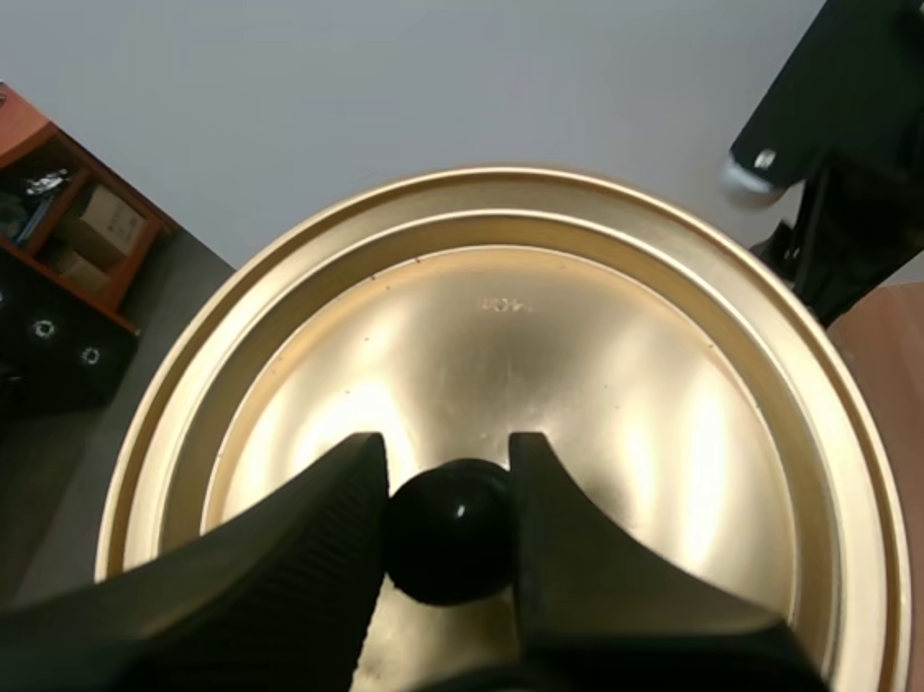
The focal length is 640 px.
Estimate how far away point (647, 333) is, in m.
0.145
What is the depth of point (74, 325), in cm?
216.5
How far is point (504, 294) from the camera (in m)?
0.152
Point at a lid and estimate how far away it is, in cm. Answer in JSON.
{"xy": [452, 310], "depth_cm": 15.3}
